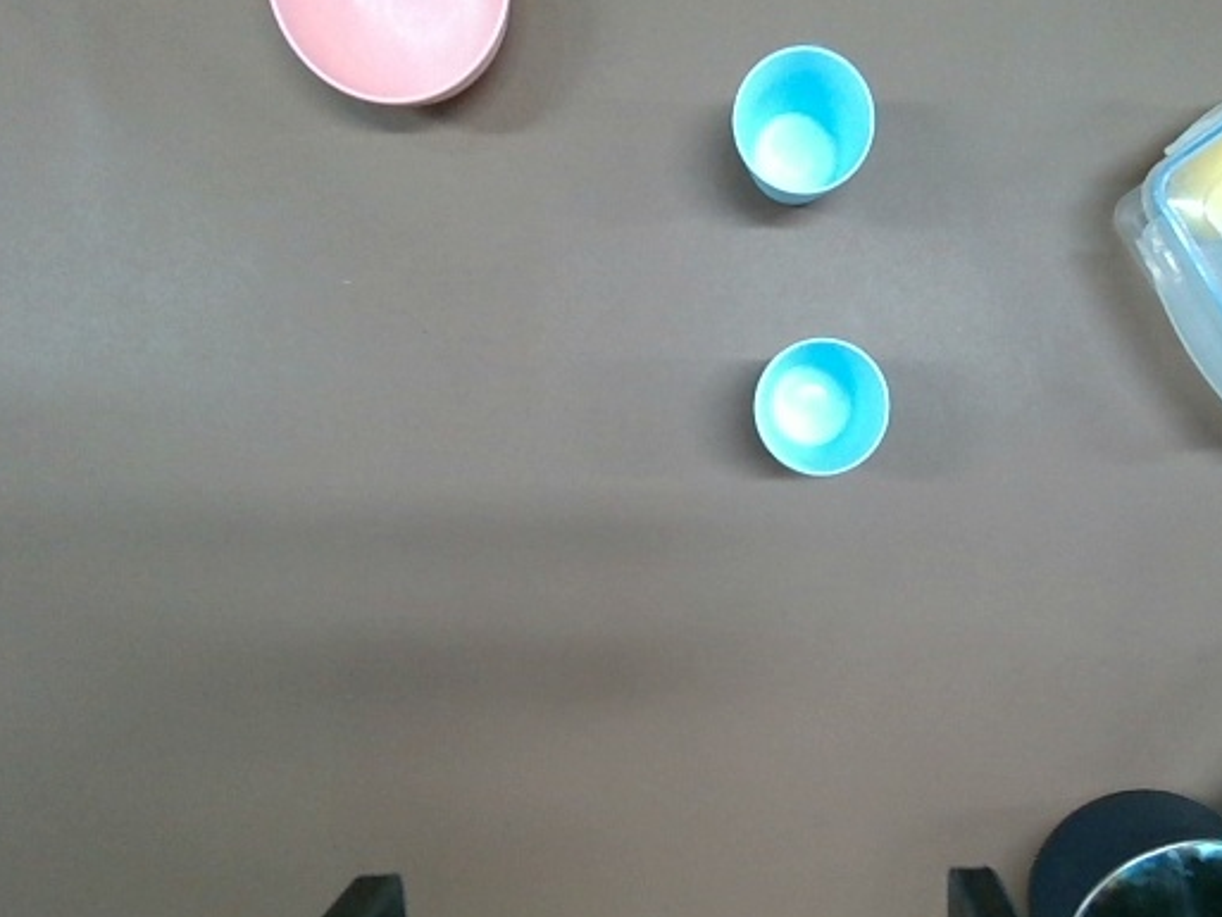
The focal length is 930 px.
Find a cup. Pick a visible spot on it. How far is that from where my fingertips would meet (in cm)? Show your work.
Where the fingertips would meet: at (681, 882), depth: about 16.4 cm
Cup: at (801, 115), depth: about 56.8 cm
Ahead = object depth - fingertip depth = 56.8 - 16.4 = 40.4 cm
Right of the fingertips: about 4.8 cm
Down from the fingertips: about -32.7 cm
Total distance = sqrt(ahead^2 + right^2 + down^2) = sqrt(40.4^2 + 4.8^2 + (-32.7)^2) = 52.2 cm
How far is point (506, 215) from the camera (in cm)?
58.2
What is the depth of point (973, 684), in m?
0.635
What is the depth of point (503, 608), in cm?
62.6
